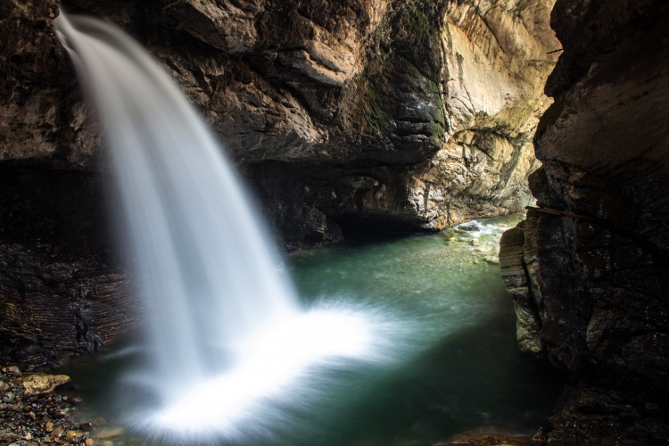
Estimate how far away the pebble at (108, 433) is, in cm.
442.2
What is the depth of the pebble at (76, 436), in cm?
429.5
